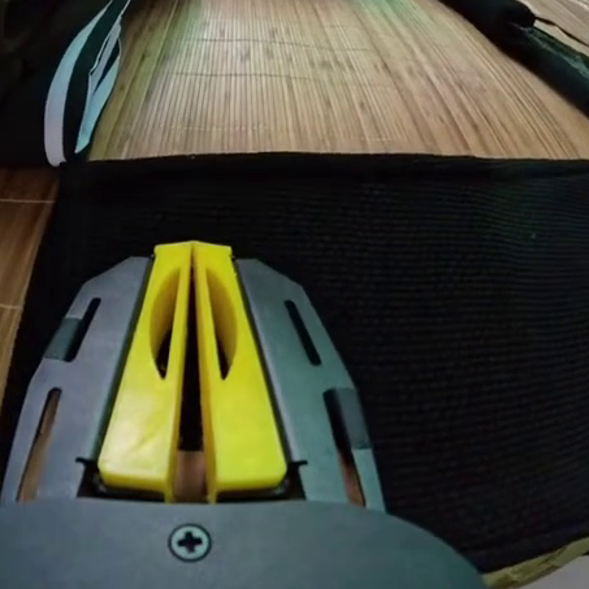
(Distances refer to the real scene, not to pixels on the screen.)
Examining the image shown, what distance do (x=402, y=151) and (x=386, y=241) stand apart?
0.303 feet

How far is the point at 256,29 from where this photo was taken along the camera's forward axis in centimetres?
30.3

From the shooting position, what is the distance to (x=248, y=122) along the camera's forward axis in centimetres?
23.2

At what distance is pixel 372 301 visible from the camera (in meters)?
0.180

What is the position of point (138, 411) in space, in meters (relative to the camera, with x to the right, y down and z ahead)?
(-0.031, 0.025, 0.069)

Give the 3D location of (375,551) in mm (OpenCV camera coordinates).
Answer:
(16, 42, 53)

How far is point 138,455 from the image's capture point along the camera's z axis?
6.2 cm

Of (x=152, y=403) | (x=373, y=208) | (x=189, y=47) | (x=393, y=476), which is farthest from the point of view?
(x=189, y=47)

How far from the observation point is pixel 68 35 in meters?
0.162

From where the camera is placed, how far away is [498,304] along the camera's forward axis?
0.196 metres

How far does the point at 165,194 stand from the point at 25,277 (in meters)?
0.087

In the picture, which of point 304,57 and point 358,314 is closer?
point 358,314

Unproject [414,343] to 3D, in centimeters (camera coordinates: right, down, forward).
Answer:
(5.8, 2.4, 17.5)

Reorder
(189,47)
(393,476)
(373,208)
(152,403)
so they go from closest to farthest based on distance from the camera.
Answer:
1. (152,403)
2. (393,476)
3. (373,208)
4. (189,47)

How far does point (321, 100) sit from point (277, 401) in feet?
0.810

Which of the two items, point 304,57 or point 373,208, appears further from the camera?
point 304,57

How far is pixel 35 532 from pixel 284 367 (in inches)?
2.43

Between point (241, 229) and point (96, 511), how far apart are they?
0.494 feet

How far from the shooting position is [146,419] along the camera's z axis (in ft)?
0.223

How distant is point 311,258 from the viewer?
0.598ft

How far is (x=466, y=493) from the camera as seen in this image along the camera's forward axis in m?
0.150

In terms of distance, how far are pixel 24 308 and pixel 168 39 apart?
27.9 cm

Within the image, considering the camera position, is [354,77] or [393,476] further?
[354,77]
